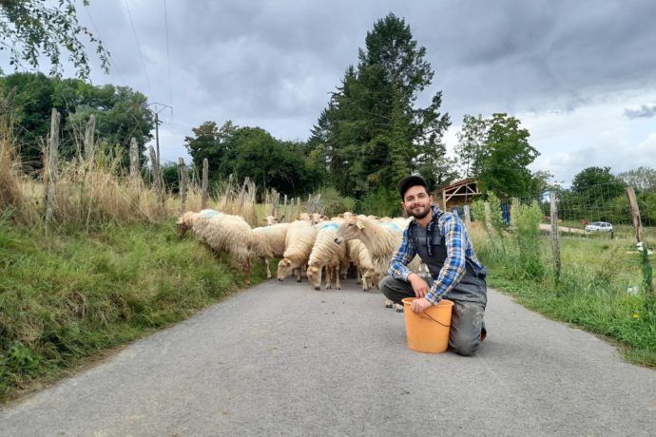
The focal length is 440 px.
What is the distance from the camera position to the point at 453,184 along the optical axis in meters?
38.8

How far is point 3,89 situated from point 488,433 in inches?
352

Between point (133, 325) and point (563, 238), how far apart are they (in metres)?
8.59

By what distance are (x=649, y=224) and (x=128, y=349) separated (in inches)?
322

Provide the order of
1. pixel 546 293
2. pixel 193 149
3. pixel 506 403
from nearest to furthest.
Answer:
1. pixel 506 403
2. pixel 546 293
3. pixel 193 149

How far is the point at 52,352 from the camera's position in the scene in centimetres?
405

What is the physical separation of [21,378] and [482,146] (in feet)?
124

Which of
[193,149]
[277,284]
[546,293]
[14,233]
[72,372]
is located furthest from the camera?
[193,149]

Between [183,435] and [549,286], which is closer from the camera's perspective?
[183,435]

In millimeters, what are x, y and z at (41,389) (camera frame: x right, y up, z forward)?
(-2285, -1368, 3539)

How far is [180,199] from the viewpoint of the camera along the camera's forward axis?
11.9 meters

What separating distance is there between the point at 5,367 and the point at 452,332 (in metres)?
4.03

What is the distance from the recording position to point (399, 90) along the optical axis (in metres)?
39.4

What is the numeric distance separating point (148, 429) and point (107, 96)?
141 ft

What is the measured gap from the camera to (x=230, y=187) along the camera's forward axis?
14.5 metres

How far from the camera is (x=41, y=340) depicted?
13.4ft

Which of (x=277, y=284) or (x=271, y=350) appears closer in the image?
(x=271, y=350)

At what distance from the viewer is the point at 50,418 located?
3049 mm

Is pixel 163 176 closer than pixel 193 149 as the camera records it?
Yes

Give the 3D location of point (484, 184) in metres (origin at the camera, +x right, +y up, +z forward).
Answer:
(12.83, 2.77, 36.41)

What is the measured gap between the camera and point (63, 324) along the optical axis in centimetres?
439

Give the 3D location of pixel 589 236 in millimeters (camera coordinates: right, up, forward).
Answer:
(5103, -343, 8648)

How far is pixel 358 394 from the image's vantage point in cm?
346
